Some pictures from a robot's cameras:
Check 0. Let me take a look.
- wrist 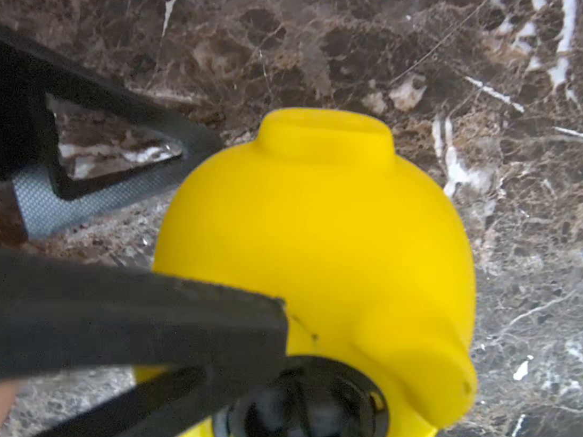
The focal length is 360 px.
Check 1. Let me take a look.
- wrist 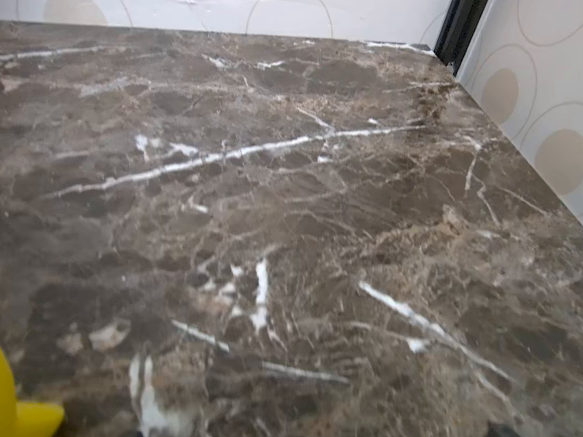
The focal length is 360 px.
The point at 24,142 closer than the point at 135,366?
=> No
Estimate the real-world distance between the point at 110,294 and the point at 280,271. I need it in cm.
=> 8.4
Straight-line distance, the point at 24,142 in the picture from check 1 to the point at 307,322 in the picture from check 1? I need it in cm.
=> 21.3
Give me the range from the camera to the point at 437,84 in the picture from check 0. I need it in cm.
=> 16.1
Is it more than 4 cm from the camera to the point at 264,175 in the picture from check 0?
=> Yes
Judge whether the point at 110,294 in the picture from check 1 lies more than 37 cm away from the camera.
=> No
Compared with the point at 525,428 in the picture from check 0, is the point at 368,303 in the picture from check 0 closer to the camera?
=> Yes
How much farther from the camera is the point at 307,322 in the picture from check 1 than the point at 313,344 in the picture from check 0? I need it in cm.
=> 9.5
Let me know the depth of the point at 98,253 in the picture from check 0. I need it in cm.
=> 18.8
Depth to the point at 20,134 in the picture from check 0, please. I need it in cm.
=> 12.9
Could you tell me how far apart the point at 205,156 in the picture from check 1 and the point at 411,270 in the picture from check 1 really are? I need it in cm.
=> 15.3
